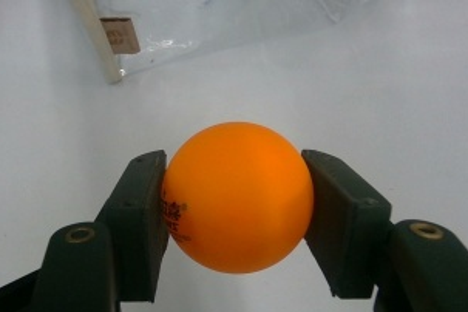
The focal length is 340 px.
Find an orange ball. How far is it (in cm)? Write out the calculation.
Location: (238, 181)
Edge pixels: (162, 197), (312, 197)
Span in pixels = 312 - 162 = 150 px
Physical span ≈ 4.1 cm
Depth = focal length × physical span / span in pixels = 340 × 4.1 / 150 = 9.3 cm
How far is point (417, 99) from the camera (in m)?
0.23
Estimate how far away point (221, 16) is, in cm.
25.0
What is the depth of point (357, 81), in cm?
23.5
